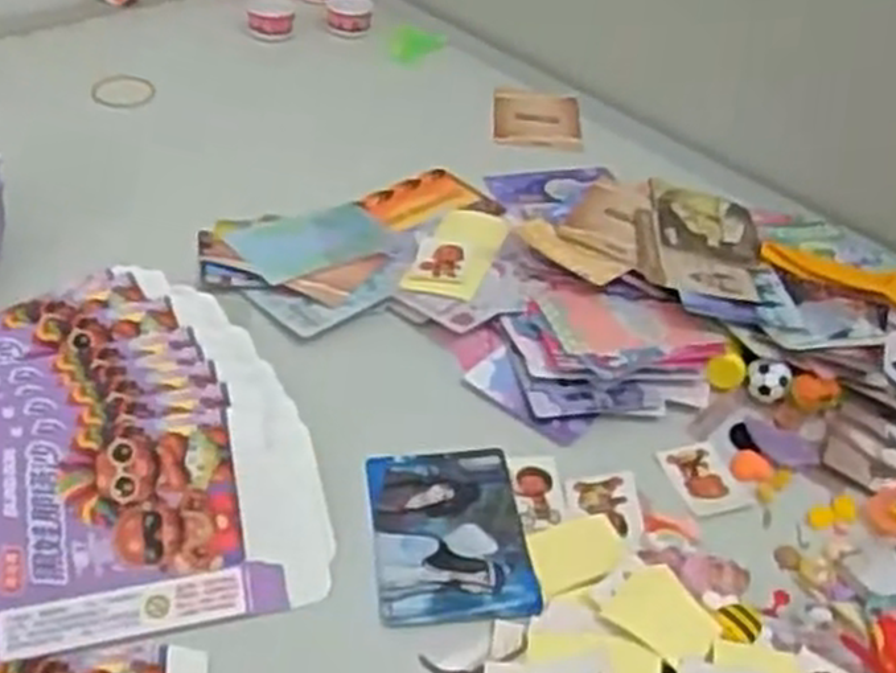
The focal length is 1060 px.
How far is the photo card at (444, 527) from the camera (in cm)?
43.8
